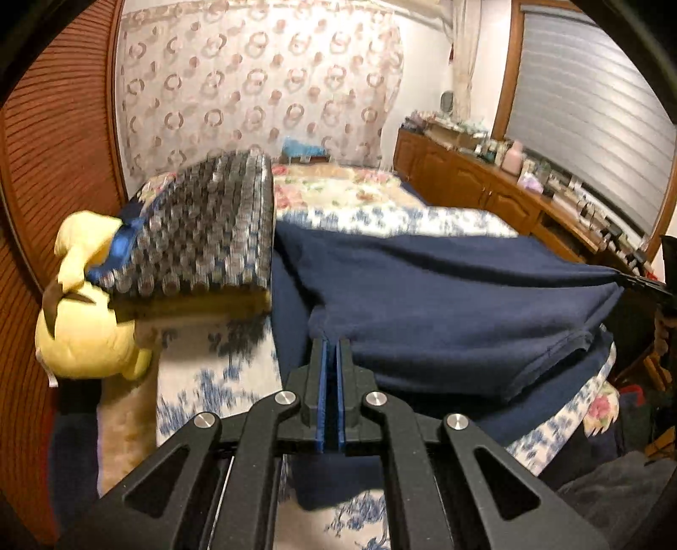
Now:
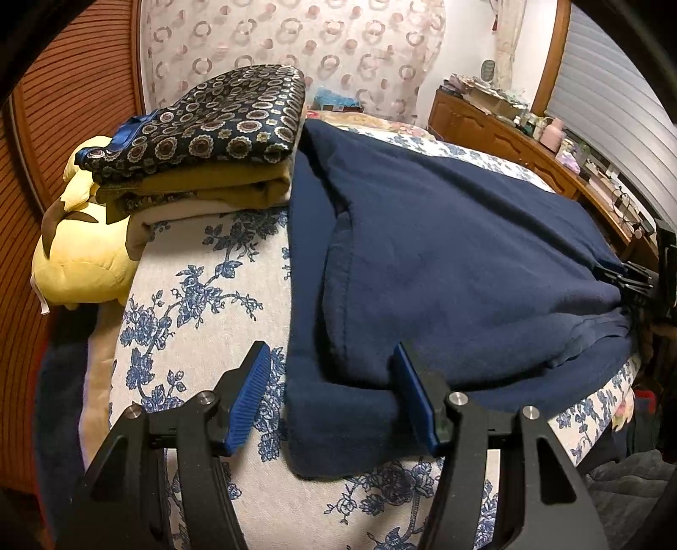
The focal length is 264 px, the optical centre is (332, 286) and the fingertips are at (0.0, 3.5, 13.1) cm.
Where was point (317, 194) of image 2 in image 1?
[291, 291]
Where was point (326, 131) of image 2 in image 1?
[293, 234]
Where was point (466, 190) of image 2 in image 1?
[423, 263]
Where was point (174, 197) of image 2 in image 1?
[178, 311]
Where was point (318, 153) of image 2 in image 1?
[289, 255]
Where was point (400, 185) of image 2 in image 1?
[361, 275]
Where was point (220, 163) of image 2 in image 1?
[215, 295]
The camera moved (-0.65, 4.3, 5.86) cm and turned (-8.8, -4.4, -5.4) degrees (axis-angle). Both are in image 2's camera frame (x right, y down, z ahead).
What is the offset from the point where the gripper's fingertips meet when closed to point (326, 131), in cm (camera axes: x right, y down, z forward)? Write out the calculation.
In image 1: (293, 234)
Lens distortion: too large to triangulate
Depth by eye ≈ 22.1 cm
Right of the camera ≈ -0.6 cm
Down from the camera ≈ -14.8 cm
Offset = (right, down, depth) - fingertips = (-0.6, -14.8, 22.1) - (0.0, 3.5, 13.1) = (-0.6, -18.3, 9.0) cm
Would closing now pinch that exact spot? no
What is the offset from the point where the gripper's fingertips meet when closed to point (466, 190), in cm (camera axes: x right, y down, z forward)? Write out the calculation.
In image 1: (423, 263)
Lens distortion: too large to triangulate
Depth by eye ≈ 23.4 cm
Right of the camera ≈ 13.8 cm
Down from the camera ≈ -9.9 cm
Offset = (right, down, depth) - fingertips = (13.8, -9.9, 23.4) - (0.0, 3.5, 13.1) = (13.8, -13.4, 10.3) cm
Would closing now pinch that exact spot? no
